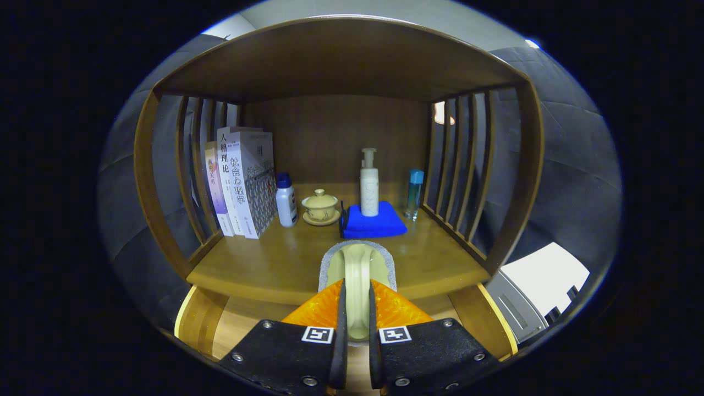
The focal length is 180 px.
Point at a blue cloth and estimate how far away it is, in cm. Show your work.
Pixel: (385, 224)
Endpoints: (348, 222), (399, 217)
Apparent span = sqrt((399 - 348)**2 + (222 - 217)**2) = 51 px
Physical span ~ 11.6 cm
Distance from the camera = focal length * physical span / apparent span = 180 * 11.6 / 51 = 40.9 cm
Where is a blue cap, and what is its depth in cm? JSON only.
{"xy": [284, 179], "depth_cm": 35.0}
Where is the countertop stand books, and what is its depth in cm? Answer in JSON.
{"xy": [241, 181], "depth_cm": 28.0}
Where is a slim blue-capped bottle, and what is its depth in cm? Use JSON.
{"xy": [414, 192], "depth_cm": 41.5}
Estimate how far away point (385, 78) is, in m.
0.26
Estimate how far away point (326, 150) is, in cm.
44.0
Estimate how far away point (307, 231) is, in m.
0.38
